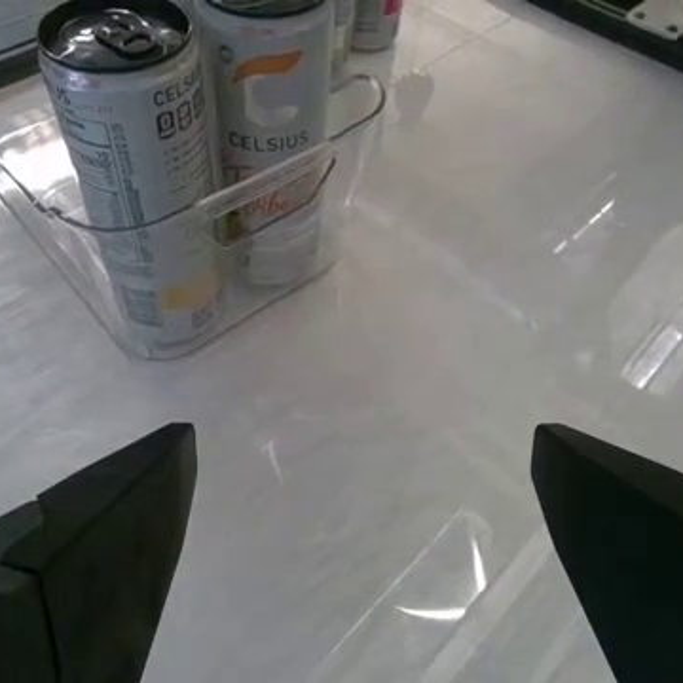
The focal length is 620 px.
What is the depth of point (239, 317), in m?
0.341
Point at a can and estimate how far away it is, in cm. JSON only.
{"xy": [120, 69], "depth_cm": 20.6}
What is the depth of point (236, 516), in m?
0.279
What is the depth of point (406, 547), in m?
0.274
